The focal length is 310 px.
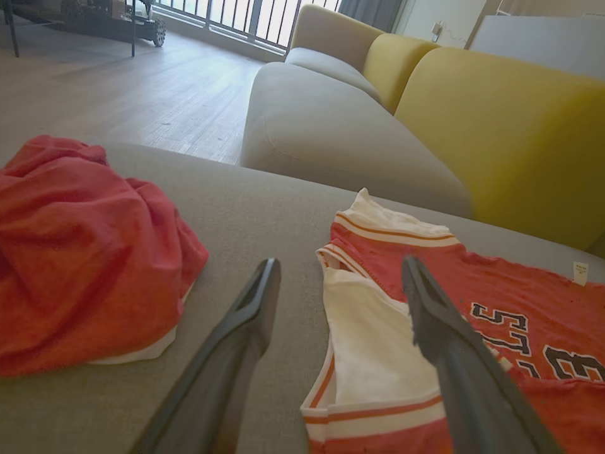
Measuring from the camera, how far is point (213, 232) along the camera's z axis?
0.291 meters

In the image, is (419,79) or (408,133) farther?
(419,79)

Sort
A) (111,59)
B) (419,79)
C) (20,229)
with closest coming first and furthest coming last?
1. (20,229)
2. (419,79)
3. (111,59)

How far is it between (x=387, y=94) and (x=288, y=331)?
6.003 feet

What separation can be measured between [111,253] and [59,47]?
2388 millimetres

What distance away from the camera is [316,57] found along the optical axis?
2.125 meters

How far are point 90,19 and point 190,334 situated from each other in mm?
2960

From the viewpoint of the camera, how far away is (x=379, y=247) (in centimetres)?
32.4

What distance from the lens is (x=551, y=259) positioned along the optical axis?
46.4 cm

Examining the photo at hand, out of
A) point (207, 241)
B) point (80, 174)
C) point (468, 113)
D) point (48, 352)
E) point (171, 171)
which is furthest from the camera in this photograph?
point (468, 113)

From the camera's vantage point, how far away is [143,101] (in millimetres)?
1571

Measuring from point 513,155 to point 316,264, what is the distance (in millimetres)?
704

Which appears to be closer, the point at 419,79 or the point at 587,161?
the point at 587,161

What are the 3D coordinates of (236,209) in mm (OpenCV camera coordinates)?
(-68, -18, 333)

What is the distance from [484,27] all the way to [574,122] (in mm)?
1302

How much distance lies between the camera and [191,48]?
2.965m

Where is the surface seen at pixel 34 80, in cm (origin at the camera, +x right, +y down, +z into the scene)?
(-115.1, -63.2, 142.5)

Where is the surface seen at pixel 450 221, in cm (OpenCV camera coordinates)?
(24.1, -1.0, 47.6)

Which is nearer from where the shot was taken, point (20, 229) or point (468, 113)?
point (20, 229)

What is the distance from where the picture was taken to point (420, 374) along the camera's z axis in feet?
0.670

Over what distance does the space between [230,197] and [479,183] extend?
2.421 feet

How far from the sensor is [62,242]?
0.195m

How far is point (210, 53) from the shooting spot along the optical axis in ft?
10.018
